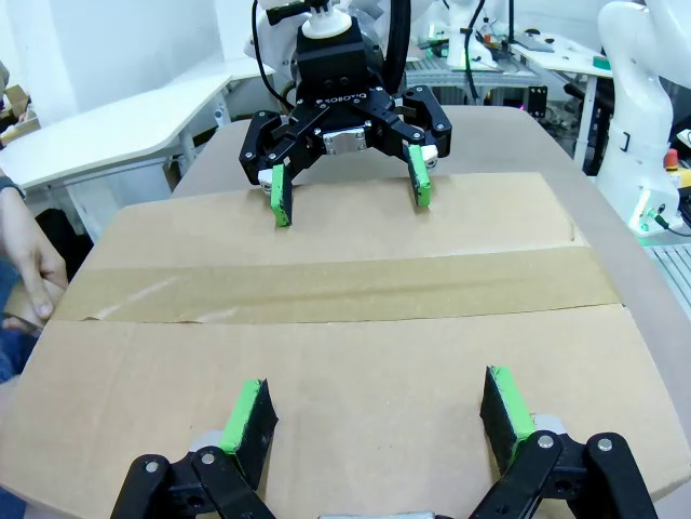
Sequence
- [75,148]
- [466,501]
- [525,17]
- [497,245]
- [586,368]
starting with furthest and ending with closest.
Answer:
[525,17]
[75,148]
[497,245]
[586,368]
[466,501]

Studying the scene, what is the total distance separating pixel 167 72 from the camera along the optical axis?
1.904 m

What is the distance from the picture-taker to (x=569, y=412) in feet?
0.420

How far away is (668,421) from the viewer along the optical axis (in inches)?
4.39

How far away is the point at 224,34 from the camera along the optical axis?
156.2cm

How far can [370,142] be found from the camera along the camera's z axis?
0.282m

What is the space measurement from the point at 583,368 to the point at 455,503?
81 mm

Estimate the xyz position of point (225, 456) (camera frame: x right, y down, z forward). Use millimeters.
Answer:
(-33, 52, 96)

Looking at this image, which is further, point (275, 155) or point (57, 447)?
point (275, 155)

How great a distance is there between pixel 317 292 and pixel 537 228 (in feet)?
0.464

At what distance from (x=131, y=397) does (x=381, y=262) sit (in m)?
0.147

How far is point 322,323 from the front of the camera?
188 mm

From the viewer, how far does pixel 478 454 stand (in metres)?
0.122

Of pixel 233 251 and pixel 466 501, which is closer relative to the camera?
pixel 466 501

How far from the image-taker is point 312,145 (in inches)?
11.18

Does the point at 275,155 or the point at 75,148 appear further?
the point at 75,148

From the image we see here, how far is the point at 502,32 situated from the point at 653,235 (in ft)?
5.773

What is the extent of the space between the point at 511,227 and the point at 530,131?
455 millimetres

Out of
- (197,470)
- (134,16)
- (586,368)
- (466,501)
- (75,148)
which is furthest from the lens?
(134,16)

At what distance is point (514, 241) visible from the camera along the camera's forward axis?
220 mm

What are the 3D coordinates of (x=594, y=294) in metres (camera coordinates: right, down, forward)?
(0.129, 0.015, 0.175)

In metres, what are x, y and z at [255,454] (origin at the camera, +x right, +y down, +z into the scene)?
(-0.029, 0.061, 0.115)

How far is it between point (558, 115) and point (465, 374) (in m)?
2.602
